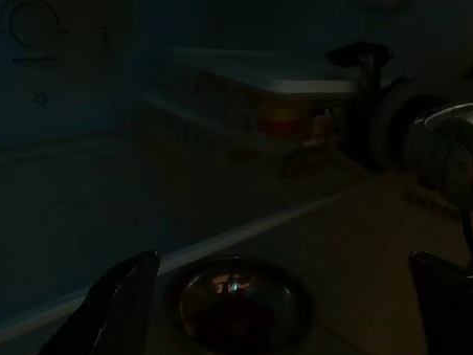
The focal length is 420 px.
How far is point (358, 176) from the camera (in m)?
0.464
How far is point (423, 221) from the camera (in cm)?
44.3
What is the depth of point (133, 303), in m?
0.088
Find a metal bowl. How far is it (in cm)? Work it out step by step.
Pixel: (240, 314)
Opposite edges: (166, 317), (315, 317)
Size in the image = 315 - 166 = 149 px
Real size ≈ 16.8 cm
Depth = focal length * real size / size in the image = 420 * 16.8 / 149 = 47.4 cm
